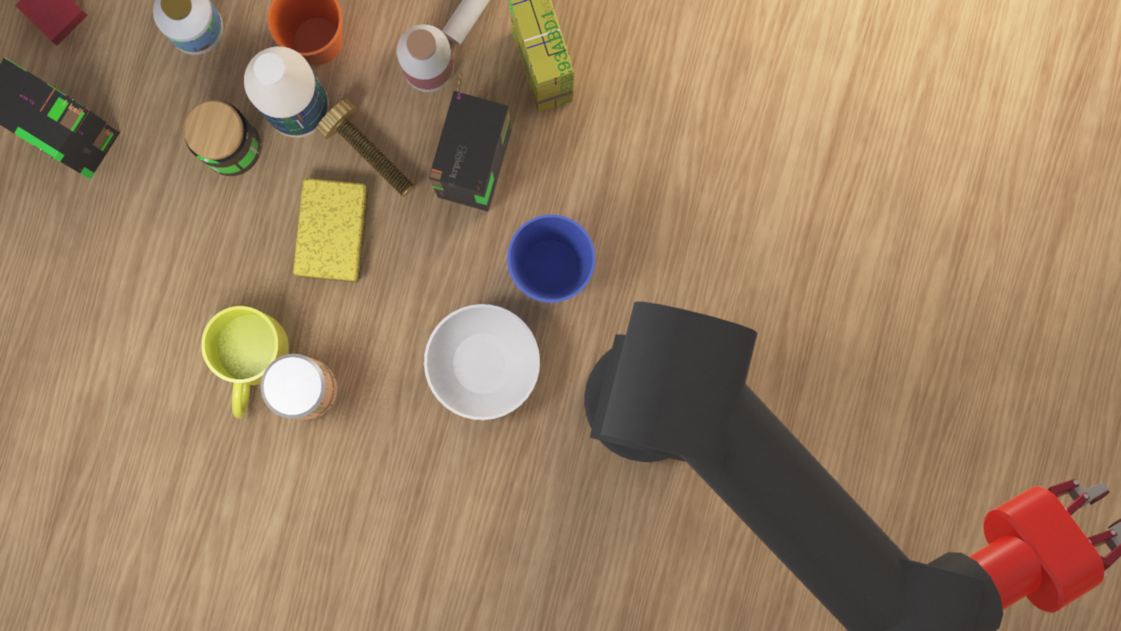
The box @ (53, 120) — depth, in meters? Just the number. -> 2.05
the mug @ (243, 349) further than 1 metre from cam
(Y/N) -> Y.
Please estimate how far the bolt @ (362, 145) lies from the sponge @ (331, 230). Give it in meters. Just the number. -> 0.10
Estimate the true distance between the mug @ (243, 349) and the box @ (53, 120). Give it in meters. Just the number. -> 0.32
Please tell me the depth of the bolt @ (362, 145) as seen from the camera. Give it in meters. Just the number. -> 2.18
